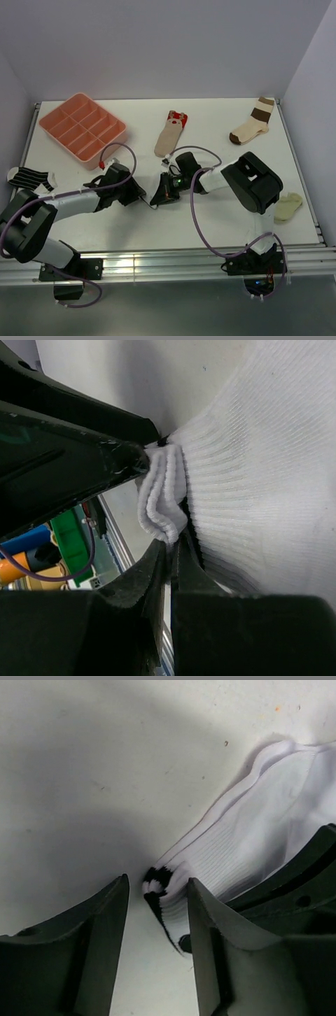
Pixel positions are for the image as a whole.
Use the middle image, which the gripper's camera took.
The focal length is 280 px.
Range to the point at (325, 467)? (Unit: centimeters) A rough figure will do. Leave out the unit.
7
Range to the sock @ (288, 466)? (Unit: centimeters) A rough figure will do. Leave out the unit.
8
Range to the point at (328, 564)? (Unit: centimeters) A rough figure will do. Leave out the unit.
8
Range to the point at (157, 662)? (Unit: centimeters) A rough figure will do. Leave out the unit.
8
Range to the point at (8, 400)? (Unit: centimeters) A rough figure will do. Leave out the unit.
14
